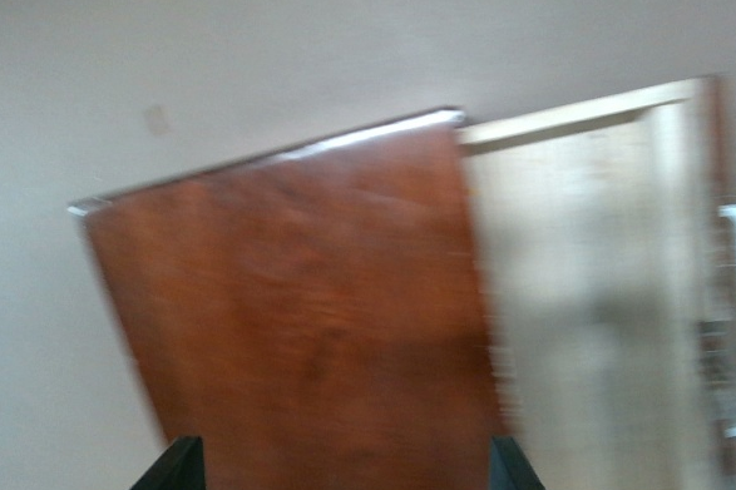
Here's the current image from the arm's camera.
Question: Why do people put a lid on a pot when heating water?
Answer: To keep the heat in so it boils faster.

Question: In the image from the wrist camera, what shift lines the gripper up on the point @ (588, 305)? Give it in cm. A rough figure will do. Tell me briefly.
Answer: About 17 cm right and 2 cm up.

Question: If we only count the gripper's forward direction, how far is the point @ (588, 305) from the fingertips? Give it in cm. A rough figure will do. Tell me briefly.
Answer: About 20 cm along the axis.

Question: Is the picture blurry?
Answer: Yes, it's quite blurry.

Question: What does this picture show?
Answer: A blurry, tilted view of a reddish-brown wooden panel next to a pale framed panel, against a plain light grey surface, with two dark gripper tips at the bottom edge.

